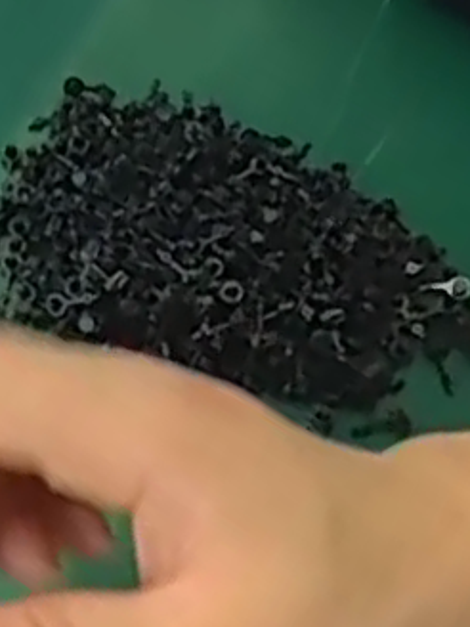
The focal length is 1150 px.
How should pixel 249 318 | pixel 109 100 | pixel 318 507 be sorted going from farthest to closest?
pixel 109 100
pixel 249 318
pixel 318 507

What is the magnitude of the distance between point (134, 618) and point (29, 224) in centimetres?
17.9

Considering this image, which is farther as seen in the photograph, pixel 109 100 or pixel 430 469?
pixel 109 100

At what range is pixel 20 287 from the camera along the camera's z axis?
0.341m

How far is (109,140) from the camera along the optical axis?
36.7 cm

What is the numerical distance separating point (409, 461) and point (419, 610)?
42 mm

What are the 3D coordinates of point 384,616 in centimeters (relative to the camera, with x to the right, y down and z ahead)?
(2.6, 5.3, 20.5)

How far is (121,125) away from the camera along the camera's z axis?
37.1 centimetres

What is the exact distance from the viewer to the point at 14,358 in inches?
7.87

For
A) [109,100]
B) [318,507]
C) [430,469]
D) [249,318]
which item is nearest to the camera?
[318,507]

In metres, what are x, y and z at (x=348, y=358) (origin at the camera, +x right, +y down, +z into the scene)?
(0.033, 0.013, 0.343)

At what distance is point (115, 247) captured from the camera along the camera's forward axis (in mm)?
340

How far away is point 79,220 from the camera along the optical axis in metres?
0.350

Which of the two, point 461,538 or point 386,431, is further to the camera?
point 386,431

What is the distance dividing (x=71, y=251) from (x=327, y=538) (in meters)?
0.166

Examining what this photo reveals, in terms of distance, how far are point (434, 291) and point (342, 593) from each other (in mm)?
173

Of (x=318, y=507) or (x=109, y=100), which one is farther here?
(x=109, y=100)

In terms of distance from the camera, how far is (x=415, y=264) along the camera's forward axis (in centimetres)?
35.9

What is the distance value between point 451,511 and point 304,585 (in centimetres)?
4.1

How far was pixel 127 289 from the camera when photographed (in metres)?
0.336

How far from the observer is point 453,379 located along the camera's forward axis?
0.350 meters

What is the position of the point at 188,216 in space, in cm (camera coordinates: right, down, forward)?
(-1.4, -3.0, 35.1)
